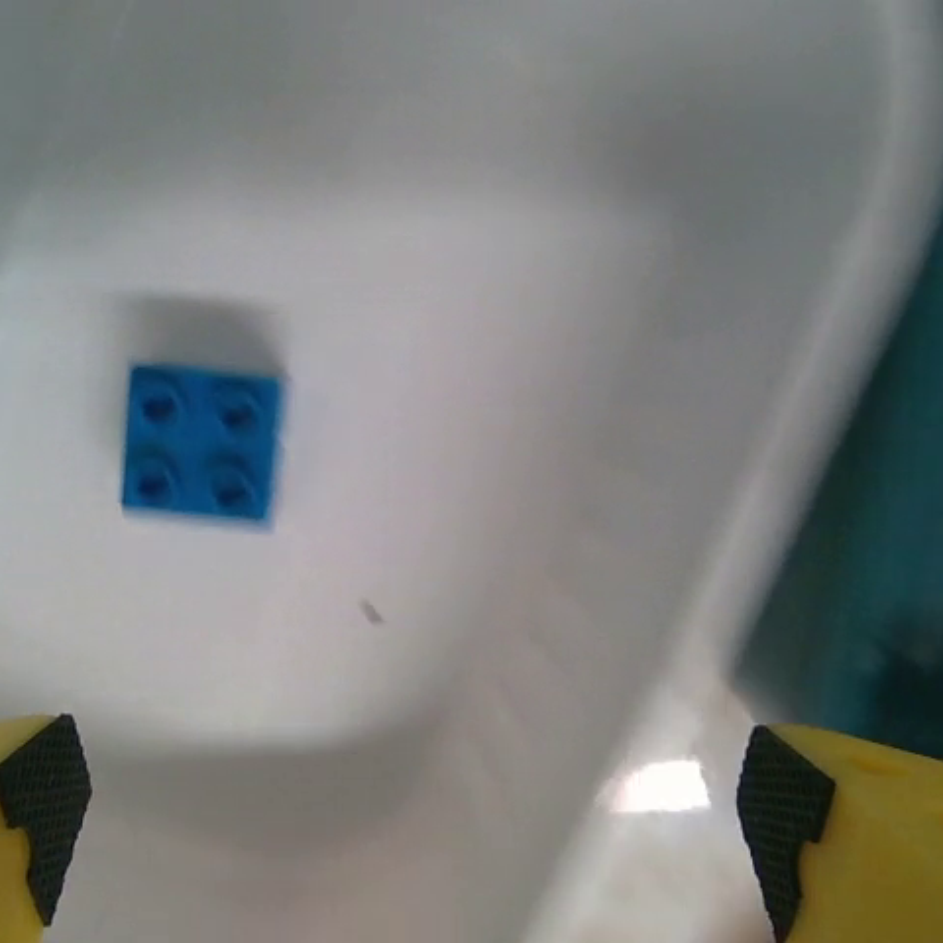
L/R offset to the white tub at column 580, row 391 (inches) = 1.5 to the right
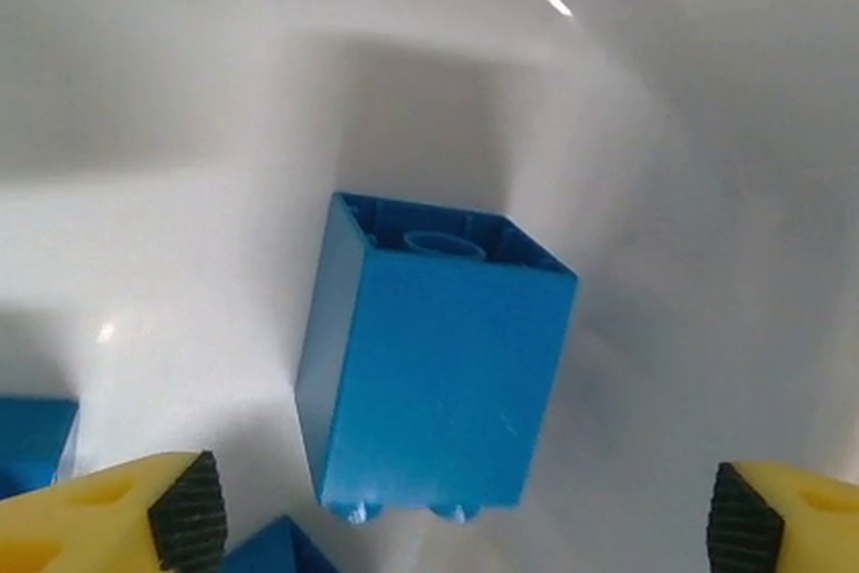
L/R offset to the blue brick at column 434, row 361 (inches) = 0.2 to the left
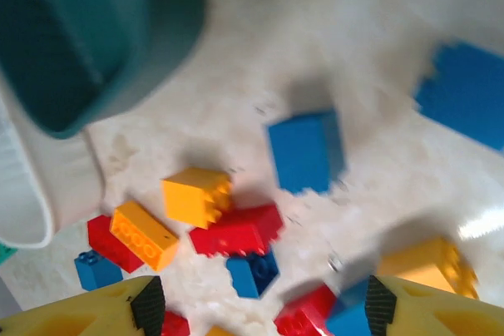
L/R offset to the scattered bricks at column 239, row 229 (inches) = 0.6 to the left
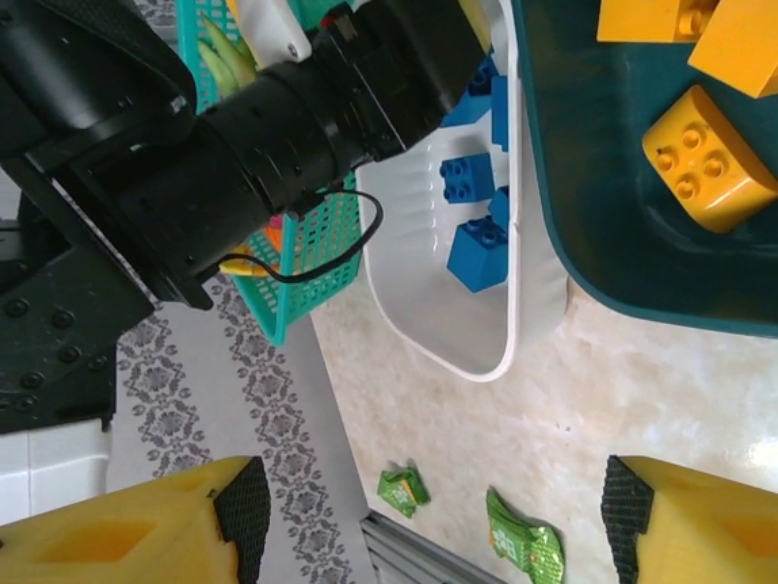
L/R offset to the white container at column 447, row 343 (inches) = 0.4 to the right
